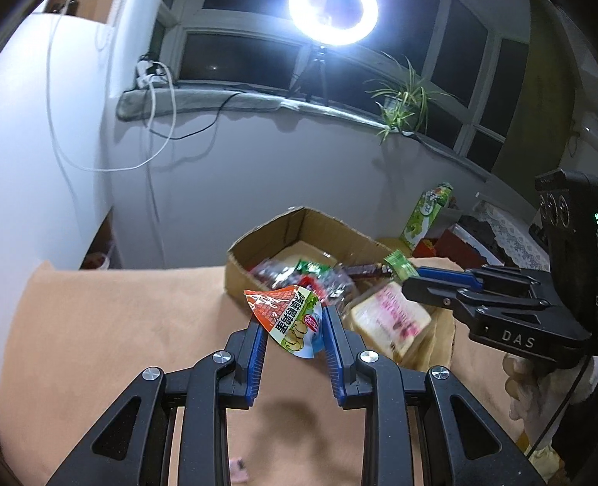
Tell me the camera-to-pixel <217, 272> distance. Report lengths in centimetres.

29.0 cm

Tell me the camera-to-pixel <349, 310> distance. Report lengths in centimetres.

23.9 cm

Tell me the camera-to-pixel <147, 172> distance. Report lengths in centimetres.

52.9 cm

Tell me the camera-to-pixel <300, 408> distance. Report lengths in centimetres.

18.1 cm

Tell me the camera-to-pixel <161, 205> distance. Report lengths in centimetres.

60.1 cm

